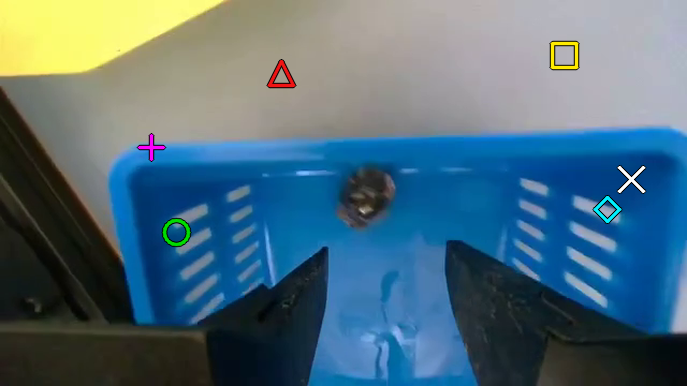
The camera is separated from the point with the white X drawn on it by 7.0 centimetres.
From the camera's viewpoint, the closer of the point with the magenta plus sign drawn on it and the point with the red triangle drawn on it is the point with the magenta plus sign drawn on it.
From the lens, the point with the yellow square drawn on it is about 11.1 centimetres away.
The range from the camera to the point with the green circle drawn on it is 8.5 centimetres.
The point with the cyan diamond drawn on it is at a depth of 7.7 centimetres.
